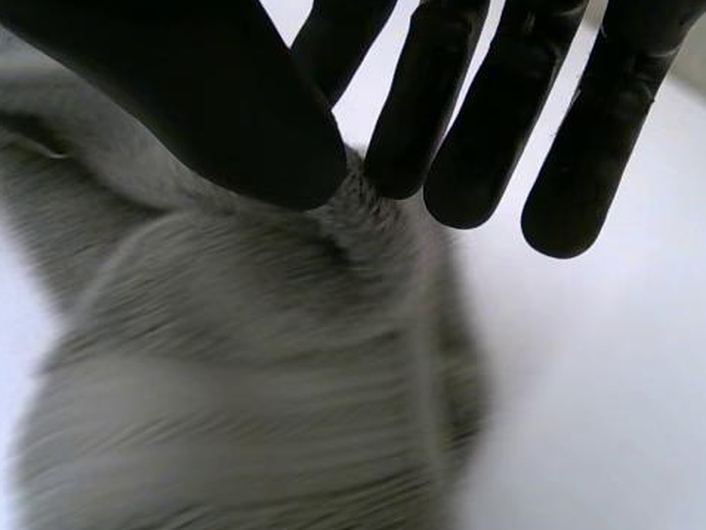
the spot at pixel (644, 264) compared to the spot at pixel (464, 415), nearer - the spot at pixel (464, 415)
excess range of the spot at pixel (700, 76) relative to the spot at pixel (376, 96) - 18.0 centimetres
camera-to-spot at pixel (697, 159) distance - 45.5 centimetres
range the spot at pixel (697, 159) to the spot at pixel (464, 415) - 36.1 centimetres
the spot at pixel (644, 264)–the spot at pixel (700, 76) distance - 34.7 centimetres
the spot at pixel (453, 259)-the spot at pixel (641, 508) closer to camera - the spot at pixel (641, 508)
